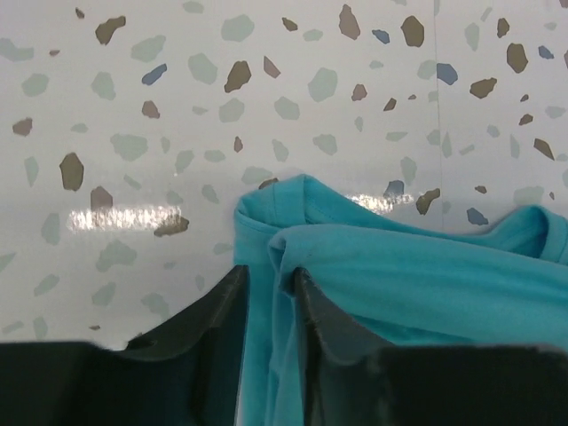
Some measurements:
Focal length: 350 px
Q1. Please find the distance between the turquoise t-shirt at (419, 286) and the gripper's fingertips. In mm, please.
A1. 67 mm

